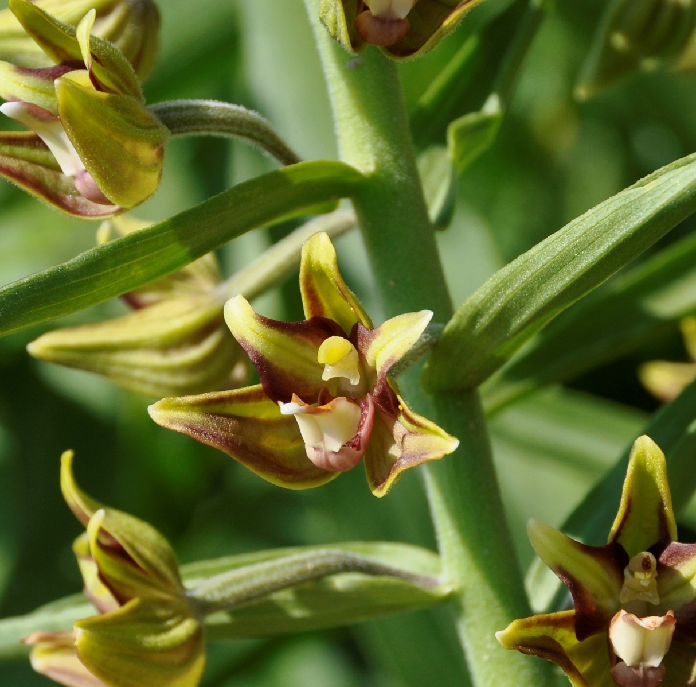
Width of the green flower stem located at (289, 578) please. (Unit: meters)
0.003 m

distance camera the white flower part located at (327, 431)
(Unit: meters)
0.141 m

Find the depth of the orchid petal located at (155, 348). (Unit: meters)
0.178 m

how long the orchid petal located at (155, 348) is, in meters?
0.024 m

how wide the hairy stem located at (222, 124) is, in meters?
0.003 m

